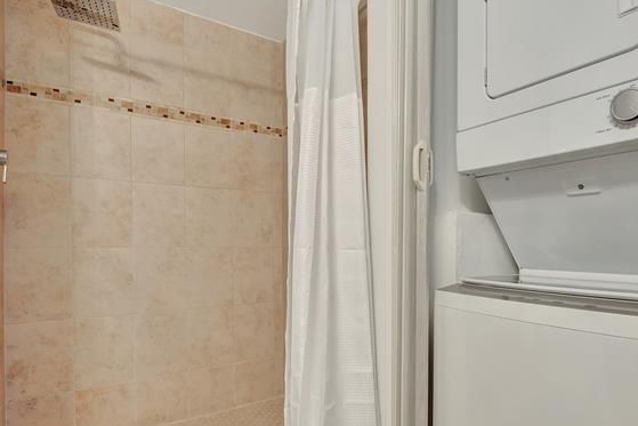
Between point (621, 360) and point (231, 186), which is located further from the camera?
point (231, 186)

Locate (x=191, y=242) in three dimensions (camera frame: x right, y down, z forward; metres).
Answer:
(-0.65, 0.17, 2.02)

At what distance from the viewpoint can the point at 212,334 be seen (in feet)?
6.66

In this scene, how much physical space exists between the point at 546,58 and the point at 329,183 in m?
0.64

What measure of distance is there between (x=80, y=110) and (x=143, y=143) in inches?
10.7

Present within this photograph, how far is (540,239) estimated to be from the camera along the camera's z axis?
1.00 m

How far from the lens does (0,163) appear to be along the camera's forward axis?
1267mm

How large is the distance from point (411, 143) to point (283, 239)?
52.5 inches

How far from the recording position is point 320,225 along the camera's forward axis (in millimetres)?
1167

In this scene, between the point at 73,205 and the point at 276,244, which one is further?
the point at 276,244

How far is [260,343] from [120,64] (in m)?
1.57

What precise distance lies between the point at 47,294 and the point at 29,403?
1.52 ft

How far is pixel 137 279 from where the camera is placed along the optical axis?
189cm

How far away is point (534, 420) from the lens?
0.68 metres

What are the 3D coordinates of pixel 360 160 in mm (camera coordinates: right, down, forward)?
(130, -154, 1173)

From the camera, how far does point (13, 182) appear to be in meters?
1.69

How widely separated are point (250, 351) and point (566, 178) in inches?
70.8

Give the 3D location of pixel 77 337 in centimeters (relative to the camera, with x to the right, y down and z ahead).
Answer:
(-108, 57, 175)

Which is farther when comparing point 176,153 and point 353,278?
point 176,153

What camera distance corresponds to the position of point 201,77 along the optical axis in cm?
212

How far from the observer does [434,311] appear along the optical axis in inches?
40.6

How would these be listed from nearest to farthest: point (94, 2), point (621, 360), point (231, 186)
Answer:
point (621, 360), point (94, 2), point (231, 186)

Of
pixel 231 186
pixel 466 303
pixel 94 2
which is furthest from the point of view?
pixel 231 186
